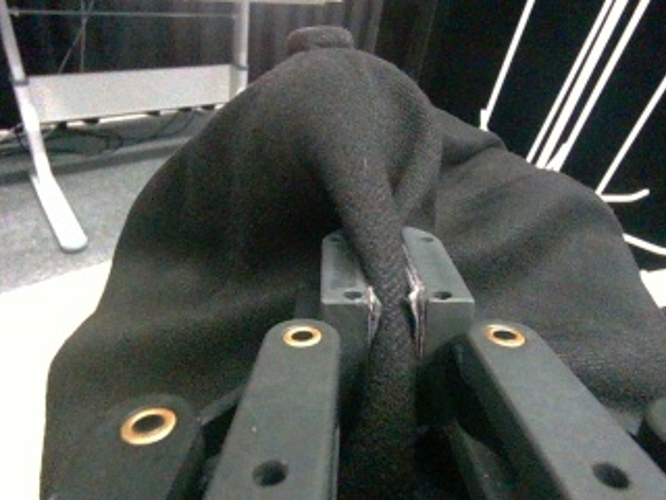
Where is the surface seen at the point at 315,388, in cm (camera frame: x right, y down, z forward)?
(-0.2, 1.9, 6.2)

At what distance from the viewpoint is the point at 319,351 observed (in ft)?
0.230

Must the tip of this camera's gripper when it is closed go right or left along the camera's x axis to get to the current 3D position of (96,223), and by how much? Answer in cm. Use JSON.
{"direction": "left", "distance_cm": 75.8}

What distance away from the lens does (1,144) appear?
1.663 metres

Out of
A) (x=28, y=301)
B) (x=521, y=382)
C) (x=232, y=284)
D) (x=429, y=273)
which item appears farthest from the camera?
(x=28, y=301)

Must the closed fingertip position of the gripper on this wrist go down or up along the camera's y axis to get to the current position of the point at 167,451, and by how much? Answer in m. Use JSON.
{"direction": "down", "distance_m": 0.022}

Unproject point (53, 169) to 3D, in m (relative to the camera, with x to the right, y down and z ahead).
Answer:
(-1.011, -0.290, 1.629)

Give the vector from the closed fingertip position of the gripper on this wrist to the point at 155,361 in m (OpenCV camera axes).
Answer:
(-0.056, 0.026, 0.003)

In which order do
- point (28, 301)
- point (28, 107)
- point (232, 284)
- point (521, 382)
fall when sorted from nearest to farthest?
point (521, 382), point (232, 284), point (28, 301), point (28, 107)

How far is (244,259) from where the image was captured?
13.6 centimetres

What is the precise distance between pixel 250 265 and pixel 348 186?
5.0cm

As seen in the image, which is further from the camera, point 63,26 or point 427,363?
point 63,26

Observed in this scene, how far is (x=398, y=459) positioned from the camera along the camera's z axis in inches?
2.95

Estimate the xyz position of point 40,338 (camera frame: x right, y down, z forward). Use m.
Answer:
(-0.280, 0.085, 0.431)

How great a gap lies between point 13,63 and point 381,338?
1.600 meters

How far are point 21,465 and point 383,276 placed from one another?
390mm

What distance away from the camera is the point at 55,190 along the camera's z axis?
1456 millimetres

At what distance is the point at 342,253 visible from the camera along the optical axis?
0.098 m

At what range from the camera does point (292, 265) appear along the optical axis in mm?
130

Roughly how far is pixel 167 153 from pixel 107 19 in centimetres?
50.4

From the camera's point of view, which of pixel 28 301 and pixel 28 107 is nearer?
pixel 28 301

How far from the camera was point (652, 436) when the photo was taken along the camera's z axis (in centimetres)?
5.7

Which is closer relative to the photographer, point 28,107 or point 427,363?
point 427,363

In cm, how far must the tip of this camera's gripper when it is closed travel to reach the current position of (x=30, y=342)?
44.0

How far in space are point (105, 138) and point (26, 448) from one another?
1769mm

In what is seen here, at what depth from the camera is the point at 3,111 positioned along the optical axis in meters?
1.640

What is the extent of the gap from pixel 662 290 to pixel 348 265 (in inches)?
17.13
